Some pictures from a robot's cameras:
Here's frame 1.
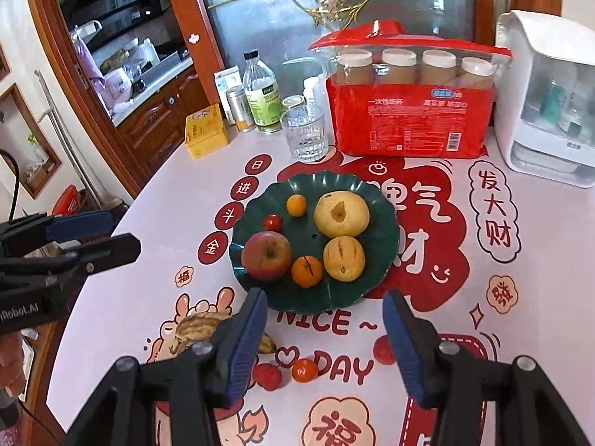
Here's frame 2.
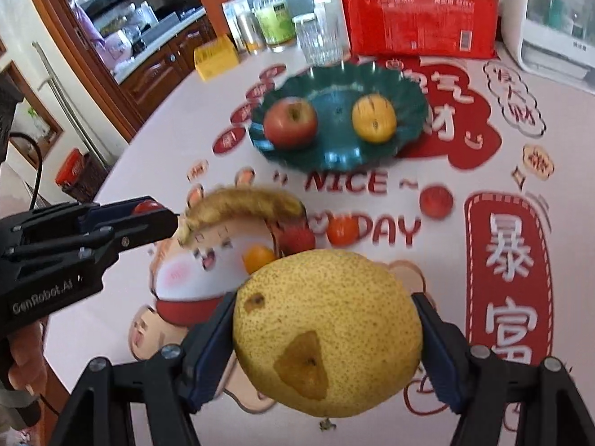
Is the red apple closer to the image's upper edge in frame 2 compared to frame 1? yes
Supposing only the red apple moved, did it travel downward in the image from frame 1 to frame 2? no
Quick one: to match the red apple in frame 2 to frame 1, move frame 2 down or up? down
